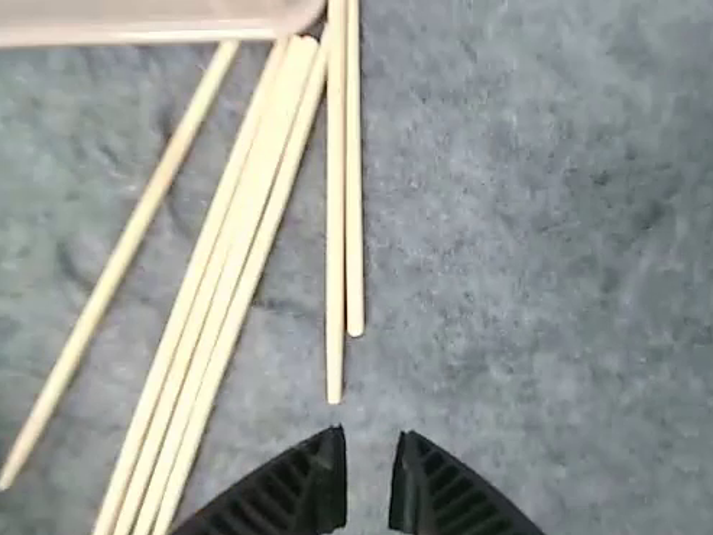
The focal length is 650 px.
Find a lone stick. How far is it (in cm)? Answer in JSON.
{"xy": [120, 274], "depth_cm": 23.2}
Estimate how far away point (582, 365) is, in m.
0.224
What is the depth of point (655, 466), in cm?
22.4
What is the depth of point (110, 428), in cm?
24.0
